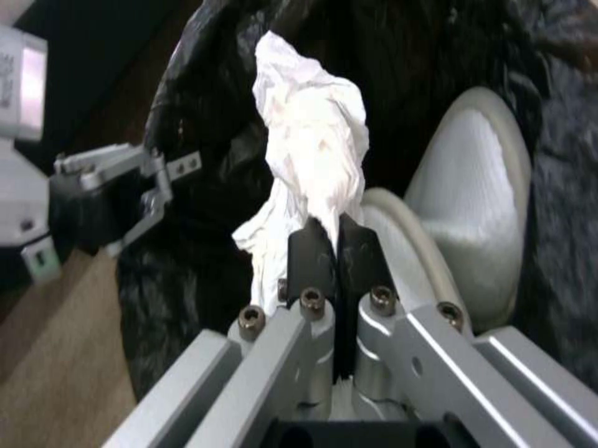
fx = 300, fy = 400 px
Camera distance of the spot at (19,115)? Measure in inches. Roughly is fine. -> 7 inches.
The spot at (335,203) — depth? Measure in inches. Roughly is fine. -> 5 inches.
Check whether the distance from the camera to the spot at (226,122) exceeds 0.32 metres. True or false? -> False.
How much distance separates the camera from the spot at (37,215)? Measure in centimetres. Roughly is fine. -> 17 centimetres.
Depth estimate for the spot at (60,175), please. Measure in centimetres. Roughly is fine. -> 20 centimetres.
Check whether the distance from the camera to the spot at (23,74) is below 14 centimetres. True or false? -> False.
